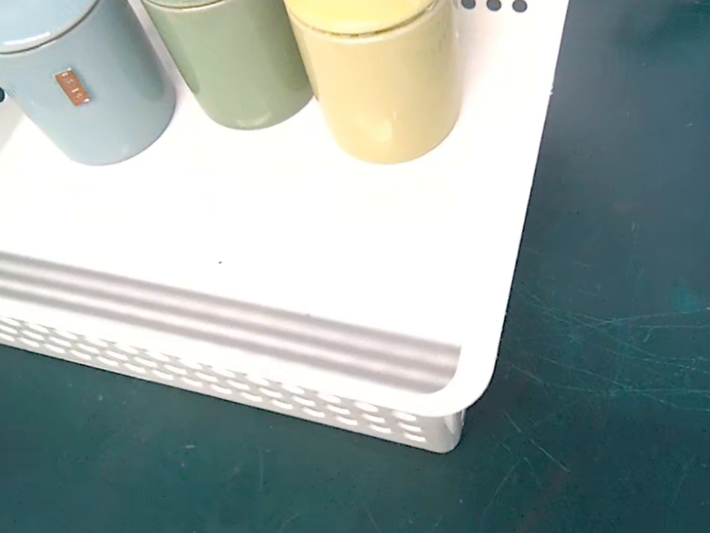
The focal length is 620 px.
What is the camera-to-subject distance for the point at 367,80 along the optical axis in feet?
1.004

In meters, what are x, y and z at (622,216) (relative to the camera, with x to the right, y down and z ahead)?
(0.138, -0.023, 0.315)

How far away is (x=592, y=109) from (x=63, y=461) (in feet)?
1.072

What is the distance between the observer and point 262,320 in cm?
32.0

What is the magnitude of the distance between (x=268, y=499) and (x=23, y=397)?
0.469 ft

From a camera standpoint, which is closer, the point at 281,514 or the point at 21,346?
the point at 281,514

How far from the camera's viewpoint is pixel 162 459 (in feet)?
0.957

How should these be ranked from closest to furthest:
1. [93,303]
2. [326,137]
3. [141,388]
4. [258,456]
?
[258,456], [141,388], [93,303], [326,137]

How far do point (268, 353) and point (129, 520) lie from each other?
95 mm

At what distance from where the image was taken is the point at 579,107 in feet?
1.168

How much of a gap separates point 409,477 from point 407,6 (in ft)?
0.632

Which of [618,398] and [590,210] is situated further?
[590,210]

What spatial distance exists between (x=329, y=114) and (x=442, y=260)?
0.096m

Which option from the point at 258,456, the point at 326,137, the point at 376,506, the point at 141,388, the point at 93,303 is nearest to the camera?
the point at 376,506

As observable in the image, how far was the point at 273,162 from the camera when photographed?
372mm

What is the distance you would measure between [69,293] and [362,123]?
0.180 metres

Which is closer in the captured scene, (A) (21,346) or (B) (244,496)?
(B) (244,496)

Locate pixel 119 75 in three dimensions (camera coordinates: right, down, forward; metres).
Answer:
(-0.126, -0.094, 0.357)

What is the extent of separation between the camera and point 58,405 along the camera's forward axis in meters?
0.317

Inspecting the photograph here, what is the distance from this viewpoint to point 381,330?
306 mm

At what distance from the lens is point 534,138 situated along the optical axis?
25.3 cm

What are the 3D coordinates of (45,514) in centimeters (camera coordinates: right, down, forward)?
(-14.2, 10.8, 28.7)

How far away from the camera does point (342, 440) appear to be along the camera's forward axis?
28.1 centimetres
